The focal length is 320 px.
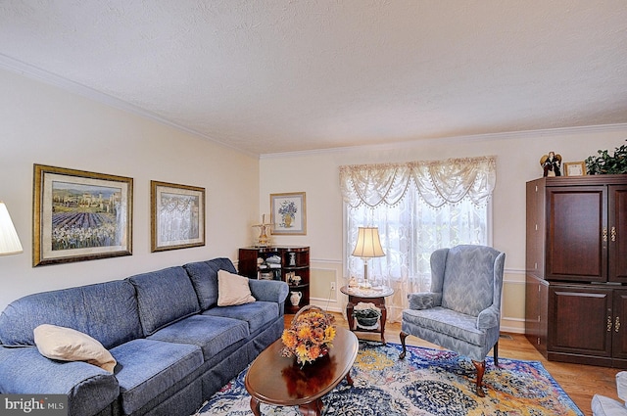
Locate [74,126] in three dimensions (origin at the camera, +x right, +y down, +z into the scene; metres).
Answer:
(-1.91, -0.65, 2.54)

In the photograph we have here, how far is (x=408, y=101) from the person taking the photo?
2.85 m

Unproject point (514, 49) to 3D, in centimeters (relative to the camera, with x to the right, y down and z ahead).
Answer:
(124, -98, 196)

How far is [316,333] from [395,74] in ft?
6.27

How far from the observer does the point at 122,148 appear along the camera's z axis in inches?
116

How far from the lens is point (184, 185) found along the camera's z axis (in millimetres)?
3635

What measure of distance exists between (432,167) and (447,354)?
221cm

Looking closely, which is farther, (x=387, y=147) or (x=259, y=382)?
(x=387, y=147)

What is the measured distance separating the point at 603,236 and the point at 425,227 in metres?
1.75

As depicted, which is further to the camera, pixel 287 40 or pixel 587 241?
pixel 587 241

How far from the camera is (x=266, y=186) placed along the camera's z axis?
514 centimetres

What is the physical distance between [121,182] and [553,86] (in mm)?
3750

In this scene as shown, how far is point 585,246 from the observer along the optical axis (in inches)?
124

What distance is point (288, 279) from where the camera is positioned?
459 centimetres

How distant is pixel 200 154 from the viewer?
12.8ft

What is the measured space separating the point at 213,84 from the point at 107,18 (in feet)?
2.88

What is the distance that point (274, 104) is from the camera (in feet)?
9.52

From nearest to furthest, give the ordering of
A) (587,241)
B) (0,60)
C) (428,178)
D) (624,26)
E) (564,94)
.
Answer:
(624,26) → (0,60) → (564,94) → (587,241) → (428,178)

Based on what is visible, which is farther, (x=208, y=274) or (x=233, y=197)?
(x=233, y=197)

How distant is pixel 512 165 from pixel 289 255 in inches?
123

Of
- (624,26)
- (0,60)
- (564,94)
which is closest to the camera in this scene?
(624,26)

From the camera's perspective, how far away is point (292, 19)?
1.67 m

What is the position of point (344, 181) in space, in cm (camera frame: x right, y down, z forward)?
(44, -38, 457)
